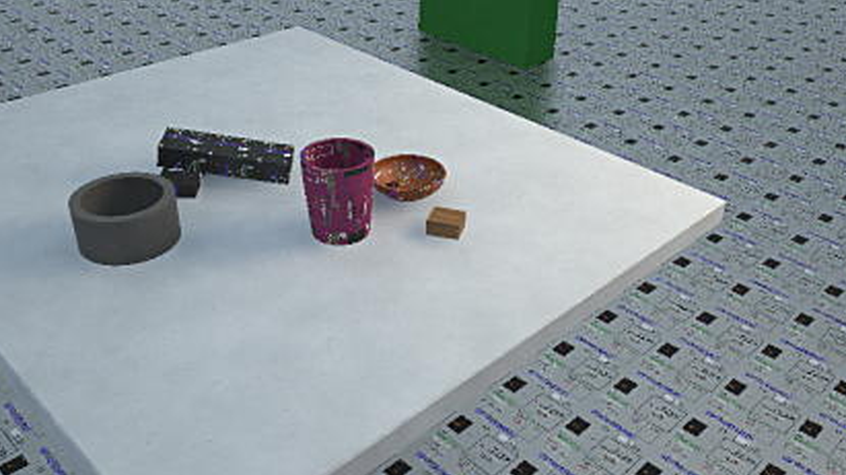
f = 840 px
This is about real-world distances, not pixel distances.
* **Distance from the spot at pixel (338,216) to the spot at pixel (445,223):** 10.7 centimeters
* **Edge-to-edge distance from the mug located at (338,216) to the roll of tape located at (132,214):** 12.3 centimeters
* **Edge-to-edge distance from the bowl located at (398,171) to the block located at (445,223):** 2.5 centimeters
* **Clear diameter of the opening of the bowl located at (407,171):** 7.9 centimeters
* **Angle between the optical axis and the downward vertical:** 57°
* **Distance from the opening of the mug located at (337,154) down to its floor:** 8.4 centimeters
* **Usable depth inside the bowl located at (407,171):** 2.1 centimeters
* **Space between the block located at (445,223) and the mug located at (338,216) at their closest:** 5.5 centimeters
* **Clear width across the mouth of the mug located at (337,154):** 6.3 centimeters
